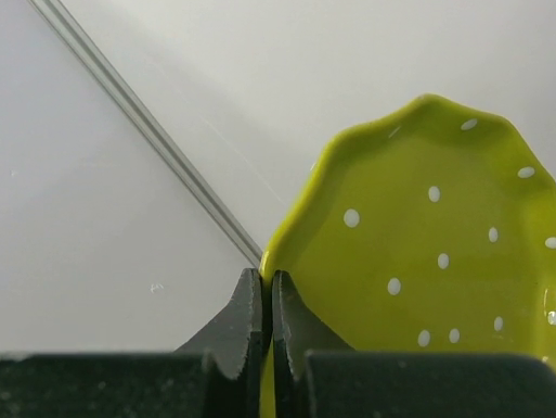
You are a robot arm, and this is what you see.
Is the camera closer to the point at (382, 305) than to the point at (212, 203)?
Yes
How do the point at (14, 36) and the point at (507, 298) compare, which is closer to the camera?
The point at (507, 298)
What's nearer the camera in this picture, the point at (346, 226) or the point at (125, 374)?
The point at (125, 374)
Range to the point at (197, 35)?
0.503 m
